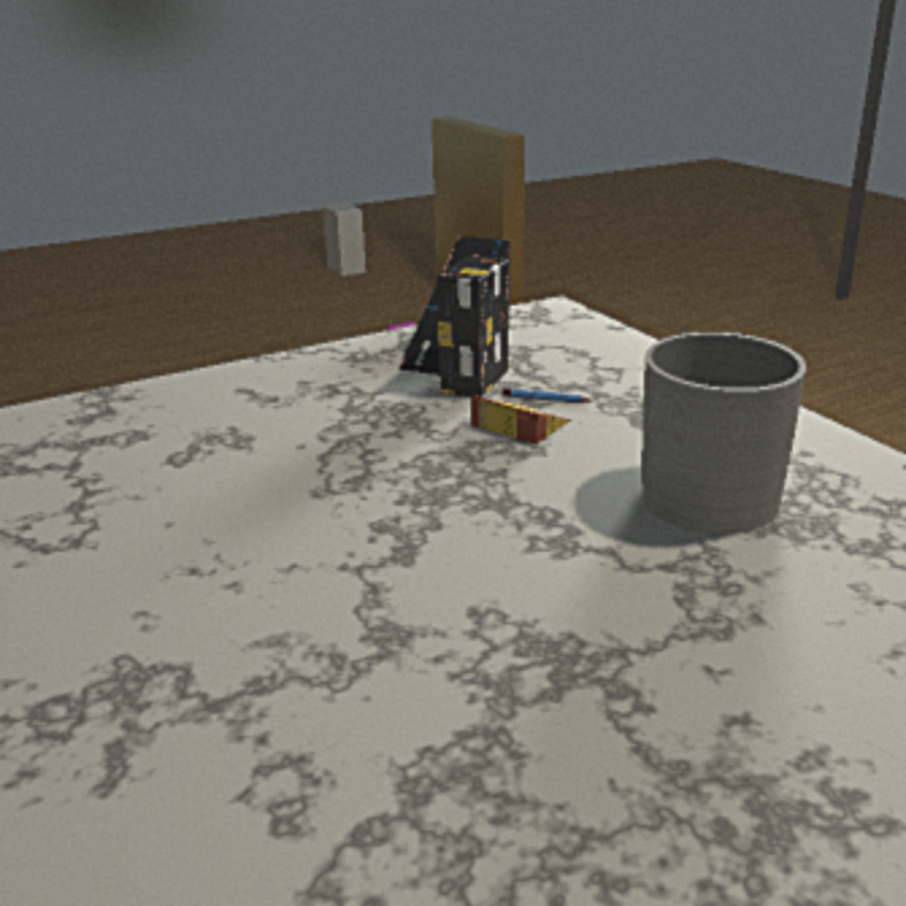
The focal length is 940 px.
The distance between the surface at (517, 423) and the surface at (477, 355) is 95 mm.
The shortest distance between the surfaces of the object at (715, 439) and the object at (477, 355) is 198 mm.
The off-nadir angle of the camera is 63 degrees.
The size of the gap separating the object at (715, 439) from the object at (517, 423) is 102 mm.
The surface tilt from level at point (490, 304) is 90 degrees.
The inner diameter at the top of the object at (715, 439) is 102 mm.
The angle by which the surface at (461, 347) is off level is 90 degrees.
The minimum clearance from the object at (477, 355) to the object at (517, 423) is 25 mm.
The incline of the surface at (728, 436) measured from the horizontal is 89 degrees.
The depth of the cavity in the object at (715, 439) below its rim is 107 mm.
